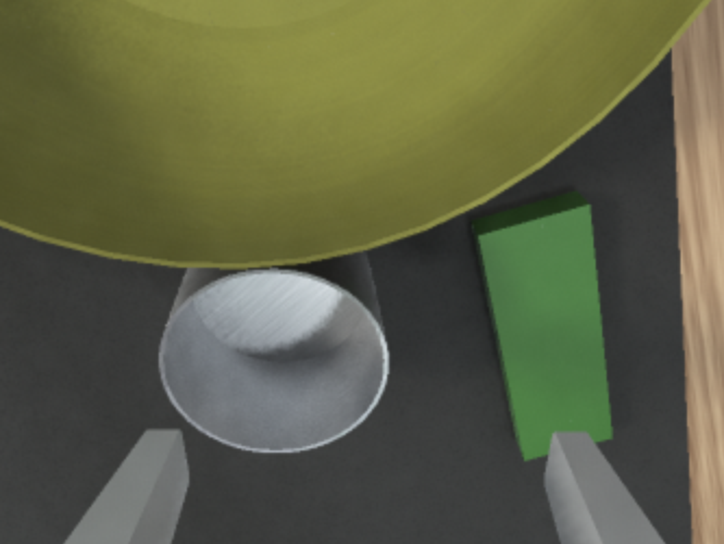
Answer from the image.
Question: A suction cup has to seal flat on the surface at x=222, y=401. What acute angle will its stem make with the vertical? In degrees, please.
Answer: 89 degrees

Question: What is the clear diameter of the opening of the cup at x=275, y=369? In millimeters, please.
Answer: 53 millimeters

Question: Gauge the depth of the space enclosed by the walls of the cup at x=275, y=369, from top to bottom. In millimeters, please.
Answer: 39 millimeters

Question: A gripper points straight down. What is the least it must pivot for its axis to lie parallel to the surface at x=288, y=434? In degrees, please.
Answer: 0 degrees

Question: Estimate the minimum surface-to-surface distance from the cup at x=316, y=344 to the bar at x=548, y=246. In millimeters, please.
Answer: 32 millimeters

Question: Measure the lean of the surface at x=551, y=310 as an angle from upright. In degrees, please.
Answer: 90 degrees

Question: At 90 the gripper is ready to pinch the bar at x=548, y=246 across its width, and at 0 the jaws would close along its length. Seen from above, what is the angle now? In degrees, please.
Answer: 74 degrees

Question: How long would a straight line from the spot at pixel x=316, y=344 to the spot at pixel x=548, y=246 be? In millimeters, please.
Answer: 76 millimeters

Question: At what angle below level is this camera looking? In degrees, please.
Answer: 61 degrees

